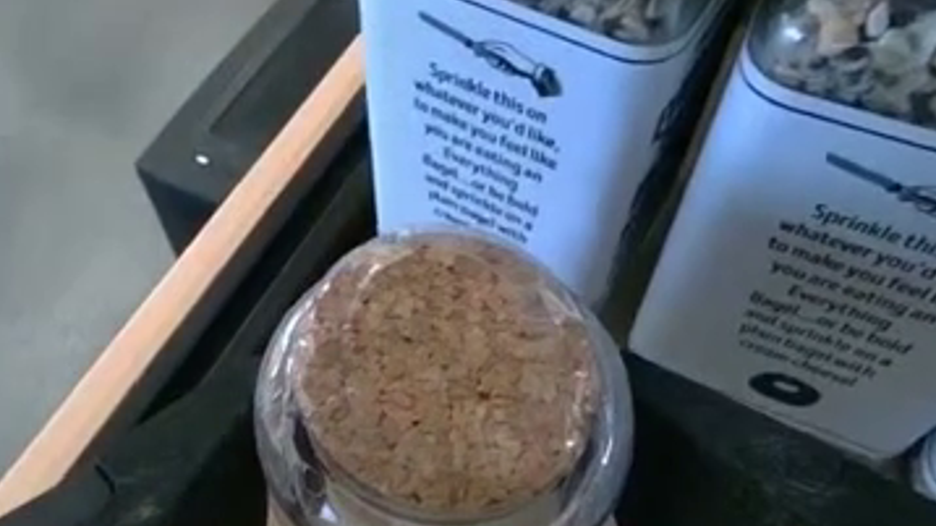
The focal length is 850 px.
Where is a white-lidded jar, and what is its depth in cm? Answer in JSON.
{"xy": [934, 187], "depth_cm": 8.4}
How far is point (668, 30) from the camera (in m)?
0.087
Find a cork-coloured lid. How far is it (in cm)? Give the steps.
Position in the image: (440, 370)
Edges: (317, 288), (575, 461)
Span in pixels = sqrt((575 - 317)**2 + (461 - 288)**2) = 311 px
True span ~ 3.2 cm
Depth = focal length * true span / span in pixels = 850 * 3.2 / 311 = 8.7 cm
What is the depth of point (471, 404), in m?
0.083
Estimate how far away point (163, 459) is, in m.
0.075
